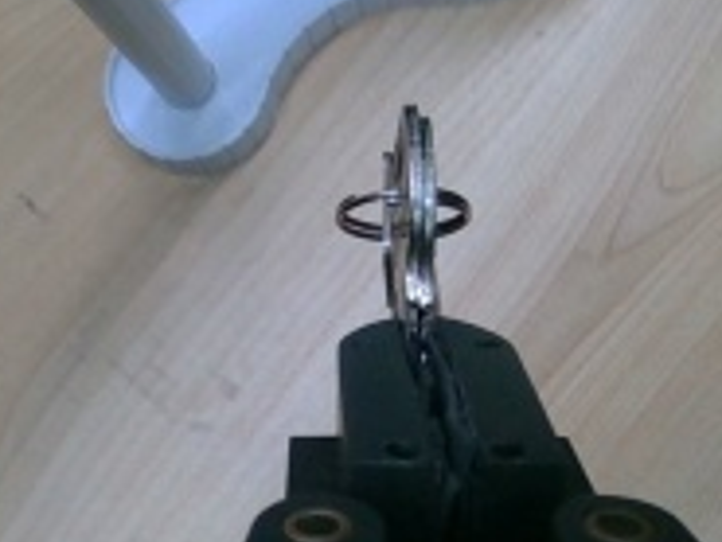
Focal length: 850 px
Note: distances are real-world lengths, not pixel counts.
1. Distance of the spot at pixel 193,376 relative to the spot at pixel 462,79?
They're about 5in apart.
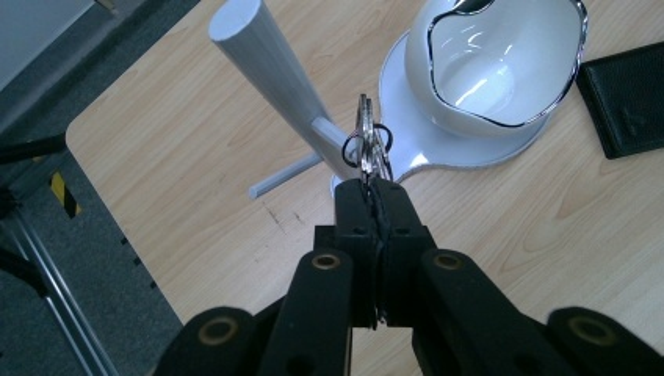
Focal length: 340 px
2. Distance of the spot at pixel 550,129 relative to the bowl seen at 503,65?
They're about 3in apart.
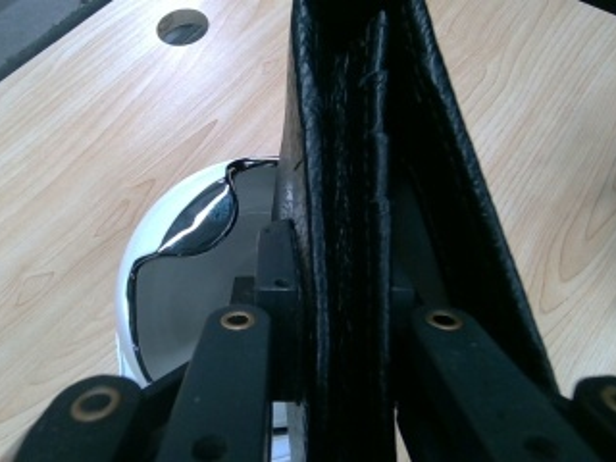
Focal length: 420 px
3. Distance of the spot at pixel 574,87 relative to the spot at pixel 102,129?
They're about 15in apart.
